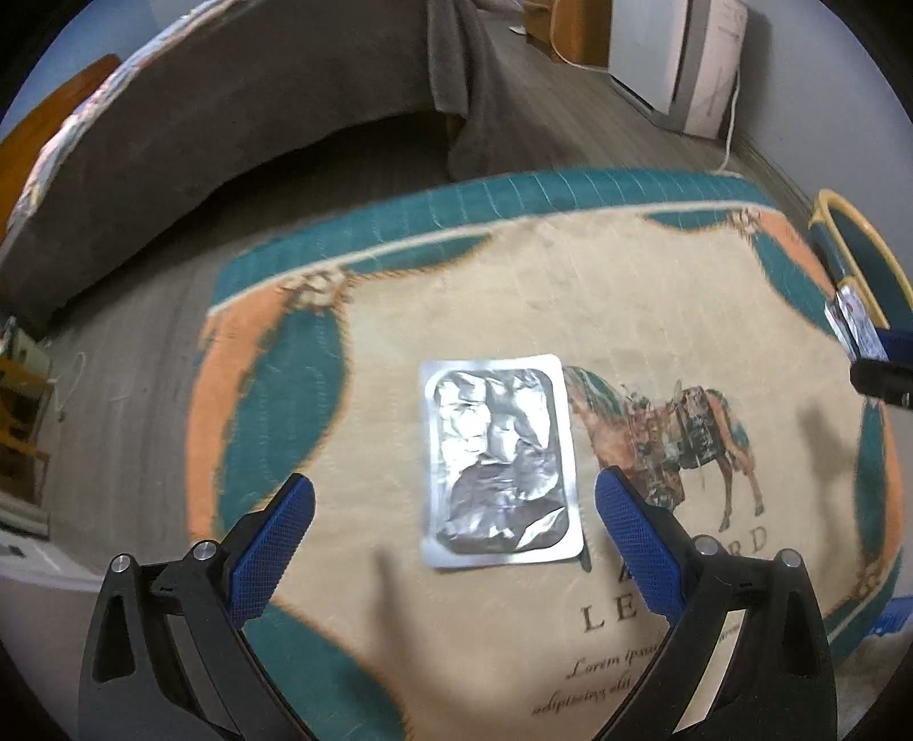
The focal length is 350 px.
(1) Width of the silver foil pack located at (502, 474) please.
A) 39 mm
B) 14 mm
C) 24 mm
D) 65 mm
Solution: D) 65 mm
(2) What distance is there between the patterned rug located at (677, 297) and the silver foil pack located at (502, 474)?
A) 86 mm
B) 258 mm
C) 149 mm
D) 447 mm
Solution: C) 149 mm
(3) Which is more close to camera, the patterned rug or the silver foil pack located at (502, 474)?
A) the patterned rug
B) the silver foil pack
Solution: B) the silver foil pack
